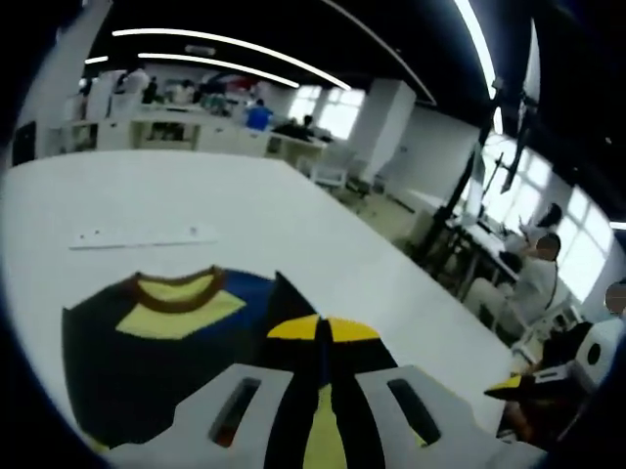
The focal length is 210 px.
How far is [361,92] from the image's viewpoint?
4435 mm

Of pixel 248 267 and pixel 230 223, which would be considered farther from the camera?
pixel 230 223

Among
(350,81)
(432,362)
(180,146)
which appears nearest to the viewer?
(432,362)

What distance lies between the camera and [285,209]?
20.38 inches

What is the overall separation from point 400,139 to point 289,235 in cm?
491.1

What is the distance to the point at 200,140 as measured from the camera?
1.647m

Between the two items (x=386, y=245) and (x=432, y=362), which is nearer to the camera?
(x=432, y=362)

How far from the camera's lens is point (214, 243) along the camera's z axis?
0.314 metres

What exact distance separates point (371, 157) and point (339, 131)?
63.16 inches

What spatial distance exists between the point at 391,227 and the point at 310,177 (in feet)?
5.186

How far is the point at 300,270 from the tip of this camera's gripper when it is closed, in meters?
0.219

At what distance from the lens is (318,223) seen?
1.706ft

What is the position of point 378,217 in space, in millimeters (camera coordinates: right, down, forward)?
(920, -212, 3289)

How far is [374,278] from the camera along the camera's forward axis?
39.0 centimetres

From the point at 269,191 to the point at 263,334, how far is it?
1.465 feet

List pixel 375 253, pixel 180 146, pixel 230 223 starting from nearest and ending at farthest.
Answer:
pixel 230 223 → pixel 375 253 → pixel 180 146

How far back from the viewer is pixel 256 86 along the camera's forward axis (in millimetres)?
4867

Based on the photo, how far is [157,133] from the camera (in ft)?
9.382

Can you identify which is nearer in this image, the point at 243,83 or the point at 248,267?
the point at 248,267

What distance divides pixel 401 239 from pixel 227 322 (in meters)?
2.864

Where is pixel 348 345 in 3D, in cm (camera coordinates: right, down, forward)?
(1.1, 4.8, 7.7)

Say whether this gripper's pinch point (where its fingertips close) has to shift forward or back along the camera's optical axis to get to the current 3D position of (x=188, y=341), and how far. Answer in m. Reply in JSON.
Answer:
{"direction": "forward", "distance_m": 0.036}

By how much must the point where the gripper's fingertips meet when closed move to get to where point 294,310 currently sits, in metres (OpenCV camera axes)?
(-0.032, 0.056, 0.137)

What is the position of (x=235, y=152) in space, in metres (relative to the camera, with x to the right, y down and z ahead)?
(-0.906, -0.818, 1.955)

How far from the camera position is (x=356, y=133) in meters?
4.217

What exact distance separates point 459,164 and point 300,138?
10.991ft

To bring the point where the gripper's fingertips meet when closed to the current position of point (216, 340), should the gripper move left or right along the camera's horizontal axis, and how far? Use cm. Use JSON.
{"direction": "left", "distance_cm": 10.8}
